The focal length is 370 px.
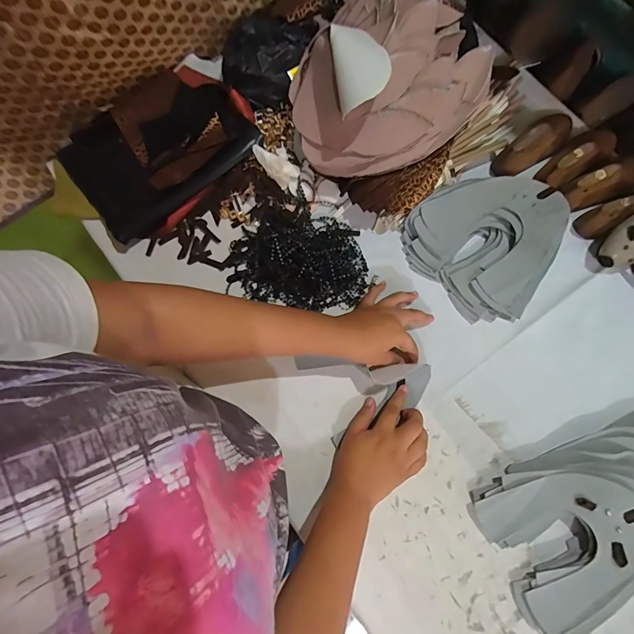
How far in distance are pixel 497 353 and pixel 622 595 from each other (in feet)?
0.934

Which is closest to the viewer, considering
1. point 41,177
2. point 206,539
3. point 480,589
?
point 206,539

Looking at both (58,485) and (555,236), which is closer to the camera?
(58,485)

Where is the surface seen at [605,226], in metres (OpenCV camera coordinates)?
(0.390, -0.122, 0.496)

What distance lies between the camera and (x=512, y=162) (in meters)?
0.521

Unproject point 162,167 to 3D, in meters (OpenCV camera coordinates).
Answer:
(-0.221, -0.214, 0.525)

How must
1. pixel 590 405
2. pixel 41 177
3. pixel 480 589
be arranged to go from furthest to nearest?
pixel 41 177 → pixel 590 405 → pixel 480 589

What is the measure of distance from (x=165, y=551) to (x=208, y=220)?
0.446 meters

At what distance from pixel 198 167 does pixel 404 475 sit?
0.484m

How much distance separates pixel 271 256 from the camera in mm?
495

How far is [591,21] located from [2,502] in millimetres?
1140

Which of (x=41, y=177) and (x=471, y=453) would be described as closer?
(x=471, y=453)

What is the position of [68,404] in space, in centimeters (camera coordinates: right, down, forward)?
(-11.7, 4.1, 17.2)

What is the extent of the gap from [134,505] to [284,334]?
230 millimetres

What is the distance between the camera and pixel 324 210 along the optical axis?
531mm

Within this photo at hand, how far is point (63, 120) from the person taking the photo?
22.73 inches

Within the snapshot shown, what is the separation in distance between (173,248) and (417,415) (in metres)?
0.399

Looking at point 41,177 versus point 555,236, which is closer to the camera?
point 555,236

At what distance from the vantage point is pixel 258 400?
1.536 ft

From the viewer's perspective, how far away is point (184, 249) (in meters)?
0.519

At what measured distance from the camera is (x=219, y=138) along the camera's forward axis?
1.733 ft

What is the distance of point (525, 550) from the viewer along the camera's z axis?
43.3cm

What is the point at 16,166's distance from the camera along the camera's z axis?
58.9cm
